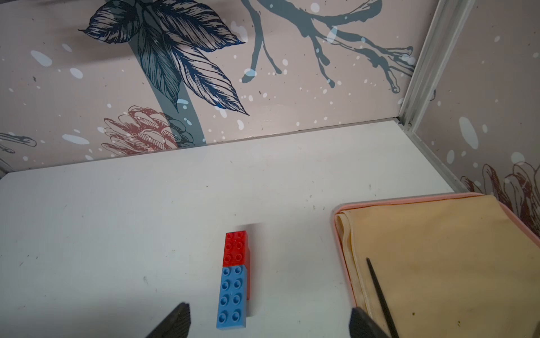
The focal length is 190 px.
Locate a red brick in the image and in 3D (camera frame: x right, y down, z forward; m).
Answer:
(235, 248), at (-0.052, 0.112, 0.281)

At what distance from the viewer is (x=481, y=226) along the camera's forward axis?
282mm

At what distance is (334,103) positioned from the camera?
0.520m

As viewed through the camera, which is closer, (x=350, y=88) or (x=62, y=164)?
(x=350, y=88)

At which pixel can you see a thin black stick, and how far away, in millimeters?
[380, 296], 245 millimeters

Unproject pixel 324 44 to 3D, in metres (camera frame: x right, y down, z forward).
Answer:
(0.125, -0.265, 0.439)

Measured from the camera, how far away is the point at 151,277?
306mm

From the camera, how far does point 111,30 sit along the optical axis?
39.8 centimetres

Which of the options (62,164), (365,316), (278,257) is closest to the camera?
(365,316)

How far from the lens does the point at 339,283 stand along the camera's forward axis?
26.8 centimetres

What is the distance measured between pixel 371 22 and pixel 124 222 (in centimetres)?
65.7

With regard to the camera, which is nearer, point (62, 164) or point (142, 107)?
point (142, 107)

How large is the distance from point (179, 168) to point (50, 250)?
0.880 ft

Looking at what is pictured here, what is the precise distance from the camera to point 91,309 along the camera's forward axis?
28.5cm

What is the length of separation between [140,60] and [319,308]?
1.895 feet

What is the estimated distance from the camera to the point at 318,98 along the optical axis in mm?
512

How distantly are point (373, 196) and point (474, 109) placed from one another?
250 millimetres

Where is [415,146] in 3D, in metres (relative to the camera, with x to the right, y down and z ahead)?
(0.331, -0.046, 0.432)

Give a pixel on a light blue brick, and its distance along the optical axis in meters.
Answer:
(232, 296), 0.240 meters

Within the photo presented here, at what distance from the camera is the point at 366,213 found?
1.023ft
